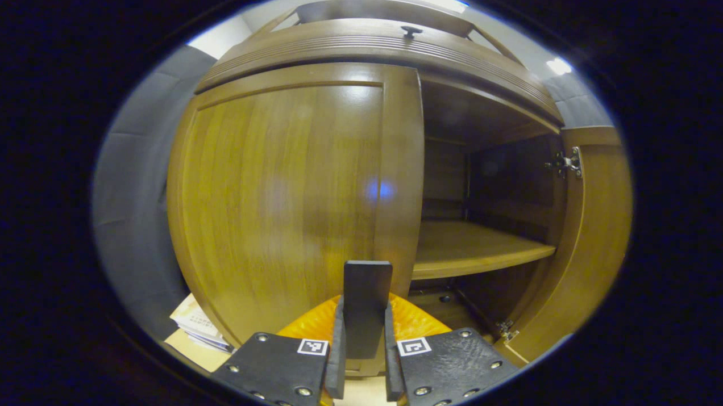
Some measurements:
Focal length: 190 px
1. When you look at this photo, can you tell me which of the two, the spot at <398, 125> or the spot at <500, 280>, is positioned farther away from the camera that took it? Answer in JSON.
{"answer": "spot at <500, 280>"}
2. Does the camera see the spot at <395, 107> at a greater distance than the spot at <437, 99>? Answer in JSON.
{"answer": false}
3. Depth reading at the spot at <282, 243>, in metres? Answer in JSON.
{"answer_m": 0.150}
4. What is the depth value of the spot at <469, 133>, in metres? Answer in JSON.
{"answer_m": 0.347}
